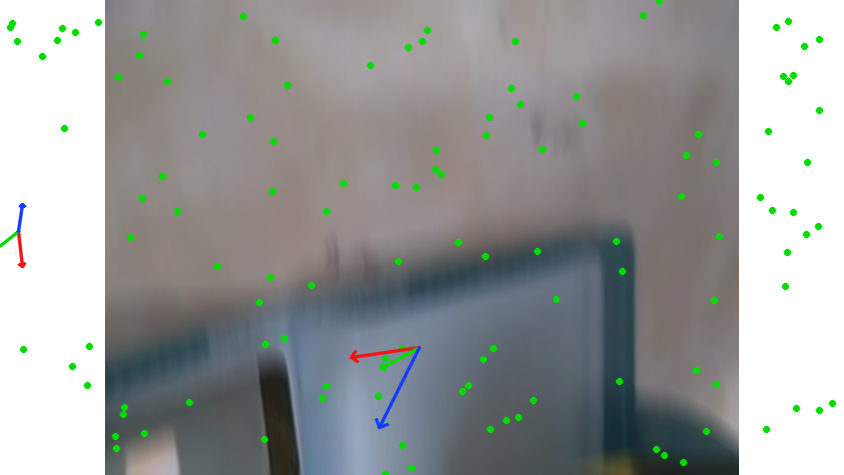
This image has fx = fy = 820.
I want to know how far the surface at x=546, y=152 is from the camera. 17.3 centimeters.
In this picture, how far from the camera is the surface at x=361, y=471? 14.4 centimeters.
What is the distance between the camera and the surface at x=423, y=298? 15.1 centimeters.
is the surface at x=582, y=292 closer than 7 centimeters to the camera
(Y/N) N.
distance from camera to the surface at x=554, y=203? 17.6 centimeters.
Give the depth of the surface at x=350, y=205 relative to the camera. 14.7 centimeters.
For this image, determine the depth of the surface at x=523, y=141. 16.9 centimeters.
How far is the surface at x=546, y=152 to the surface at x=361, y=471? 7.5 centimeters.
